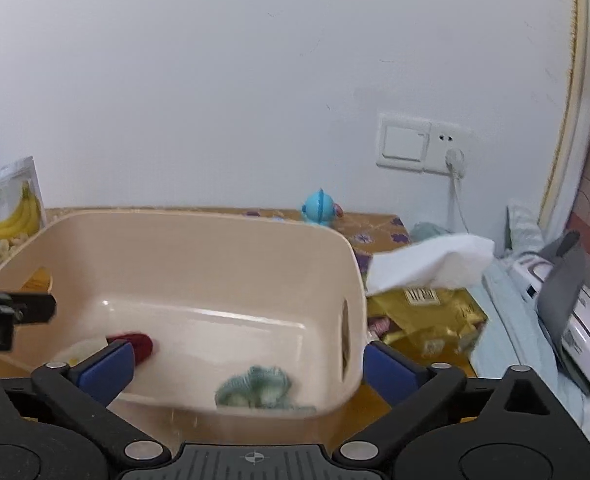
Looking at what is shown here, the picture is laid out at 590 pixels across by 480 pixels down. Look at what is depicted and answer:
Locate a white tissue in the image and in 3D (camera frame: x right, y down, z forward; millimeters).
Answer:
[428,263], at (122, 20, 318)

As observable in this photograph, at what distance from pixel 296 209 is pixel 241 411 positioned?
48.8 cm

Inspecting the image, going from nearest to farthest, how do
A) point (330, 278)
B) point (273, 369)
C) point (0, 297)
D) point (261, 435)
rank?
point (0, 297), point (261, 435), point (273, 369), point (330, 278)

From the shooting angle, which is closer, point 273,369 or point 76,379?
point 76,379

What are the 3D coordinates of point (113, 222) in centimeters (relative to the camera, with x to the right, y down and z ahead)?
(-18.5, -1.9, 34.1)

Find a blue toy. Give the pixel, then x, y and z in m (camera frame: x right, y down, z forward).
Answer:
[318, 208], at (0.035, -0.045, 0.524)

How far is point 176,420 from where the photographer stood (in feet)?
0.548

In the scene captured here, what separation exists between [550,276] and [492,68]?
35.1 cm

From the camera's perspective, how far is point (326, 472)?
51mm

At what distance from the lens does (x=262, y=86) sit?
0.528m

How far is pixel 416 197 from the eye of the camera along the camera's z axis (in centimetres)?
63.4

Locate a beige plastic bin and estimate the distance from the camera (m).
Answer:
[208, 248], 0.352 m

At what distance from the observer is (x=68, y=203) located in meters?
0.603

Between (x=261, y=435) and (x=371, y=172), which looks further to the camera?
(x=371, y=172)

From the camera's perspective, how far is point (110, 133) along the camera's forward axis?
54.5 cm

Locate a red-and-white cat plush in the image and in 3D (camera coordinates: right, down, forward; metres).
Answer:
[143,346], at (-0.144, 0.101, 0.318)

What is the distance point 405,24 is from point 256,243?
1.391 feet

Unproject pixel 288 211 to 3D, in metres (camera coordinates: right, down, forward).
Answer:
(-0.011, -0.049, 0.624)

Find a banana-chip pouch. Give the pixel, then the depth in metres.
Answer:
(6, 214), 0.380 metres

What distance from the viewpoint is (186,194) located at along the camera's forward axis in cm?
61.2

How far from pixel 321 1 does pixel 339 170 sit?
0.918 feet

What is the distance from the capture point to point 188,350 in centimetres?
34.0
